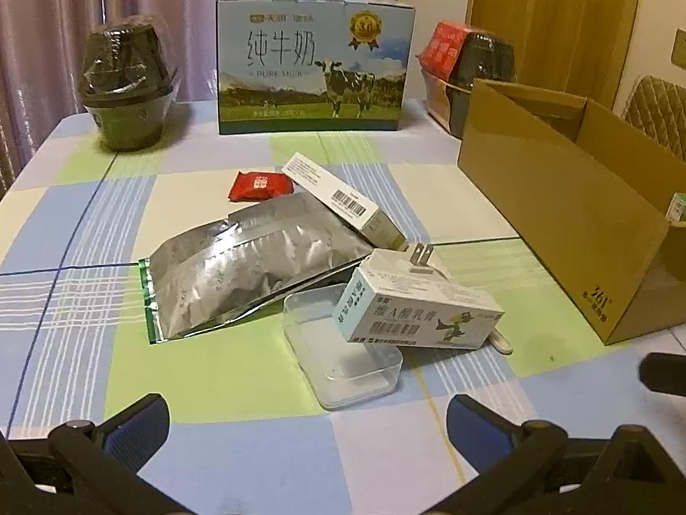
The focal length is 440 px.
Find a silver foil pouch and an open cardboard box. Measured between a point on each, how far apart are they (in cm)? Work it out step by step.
Silver foil pouch: at (253, 266), depth ≈ 32.6 cm
Open cardboard box: at (582, 213), depth ≈ 33.7 cm
Gap in the image plane ≈ 29.2 cm
Depth gap = 33.7 − 32.6 = 1.1 cm
Distance = √(gap in the image plane² + depth gap²) = √(29.2² + 1.1²) = 29.2 cm
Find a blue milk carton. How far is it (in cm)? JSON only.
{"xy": [315, 74], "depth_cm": 55.7}
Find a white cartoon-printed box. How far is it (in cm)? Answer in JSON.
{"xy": [420, 315], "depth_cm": 27.0}
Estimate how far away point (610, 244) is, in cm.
30.5
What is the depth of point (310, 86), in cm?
56.7
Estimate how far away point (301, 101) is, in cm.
58.2
